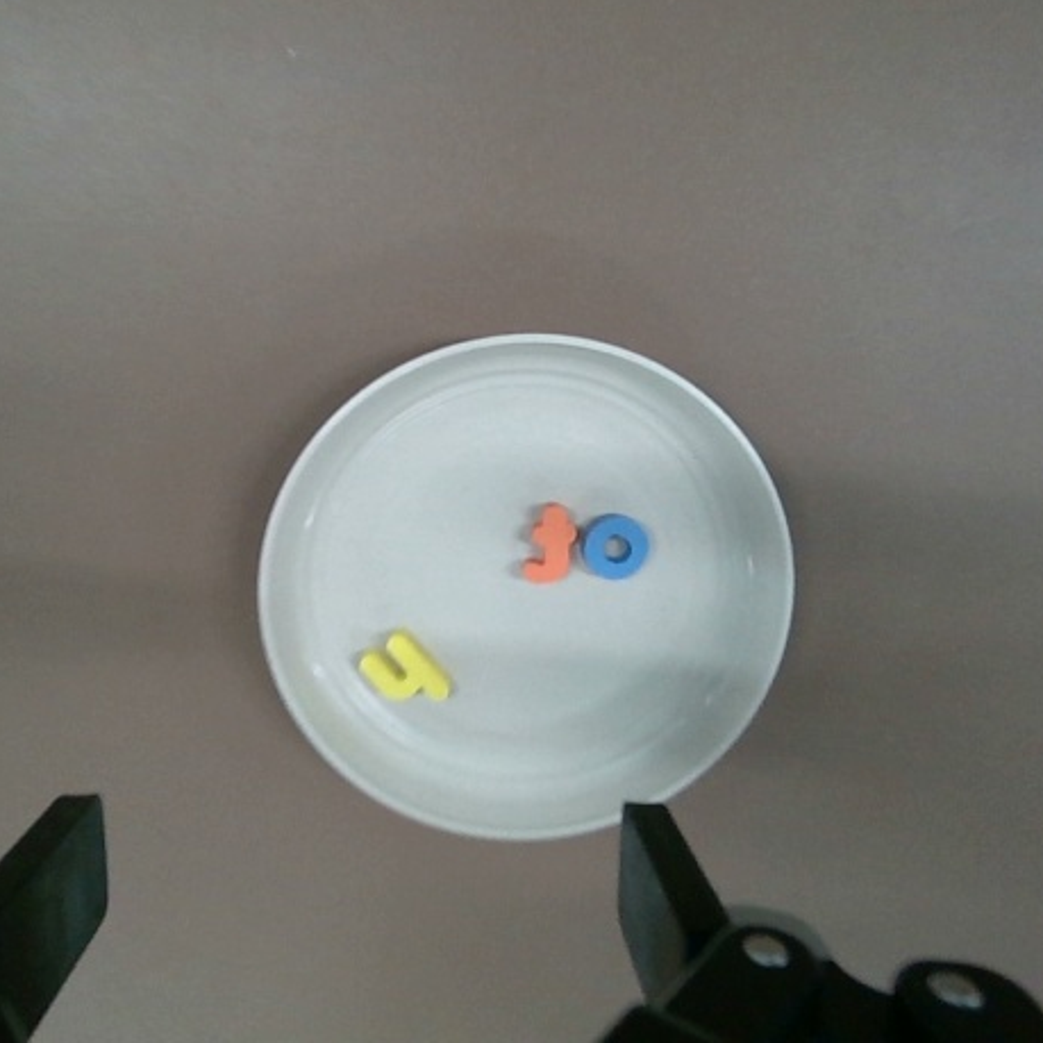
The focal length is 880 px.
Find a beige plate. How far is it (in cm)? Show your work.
Pixel: (446, 441)
Edges: (257, 587), (794, 587)
Size in the image = 794 − 257 = 537 px
Real size ≈ 19.9 cm
Depth = focal length × real size ÷ size in the image = 880 × 19.9 ÷ 537 = 32.6 cm
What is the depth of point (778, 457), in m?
0.337
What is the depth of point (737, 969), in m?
0.101
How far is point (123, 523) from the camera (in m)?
0.352
